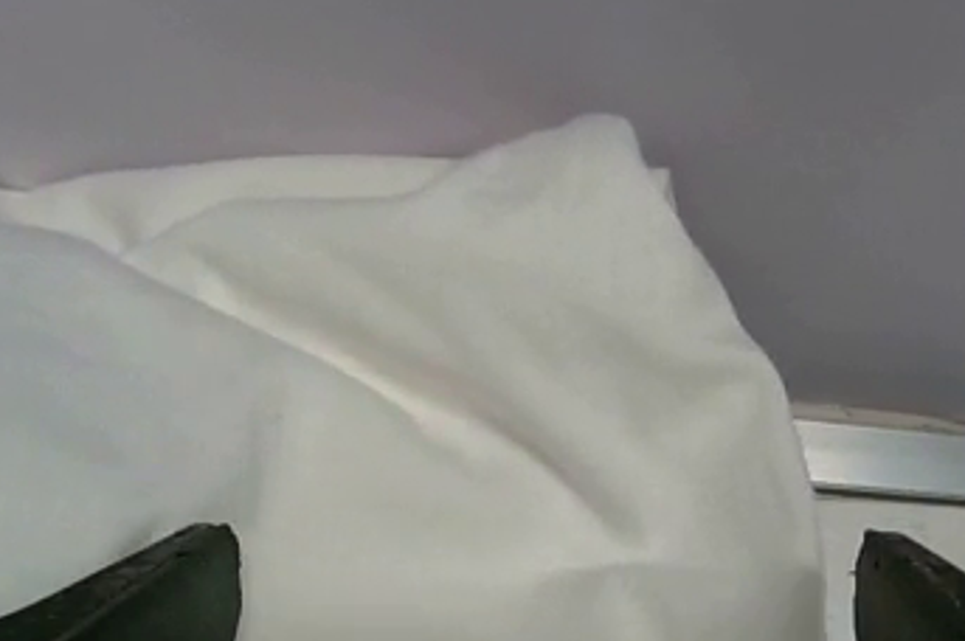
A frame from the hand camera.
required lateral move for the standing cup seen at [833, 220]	Not visible.
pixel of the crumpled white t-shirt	[68, 389]
